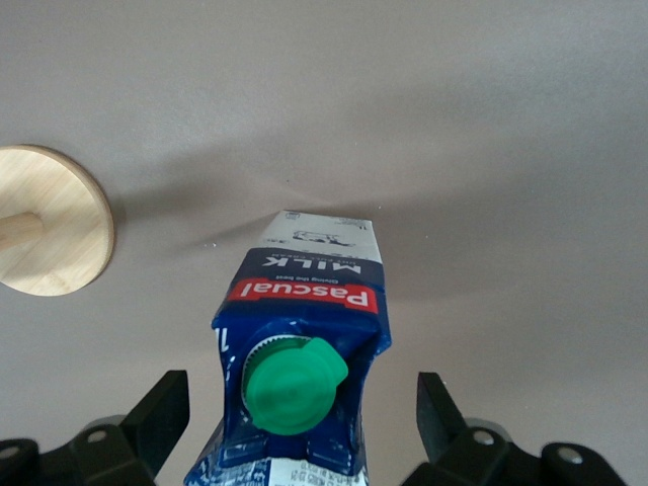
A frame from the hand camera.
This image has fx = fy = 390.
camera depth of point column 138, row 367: 36.2 cm.
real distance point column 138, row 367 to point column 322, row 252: 25.3 cm.
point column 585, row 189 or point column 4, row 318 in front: Point column 585, row 189.
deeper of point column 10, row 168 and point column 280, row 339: Point column 10, row 168.
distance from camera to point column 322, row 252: 21.2 cm.
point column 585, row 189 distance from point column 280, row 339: 28.8 cm.
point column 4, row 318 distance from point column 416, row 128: 39.4 cm.
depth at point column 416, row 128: 29.5 cm.
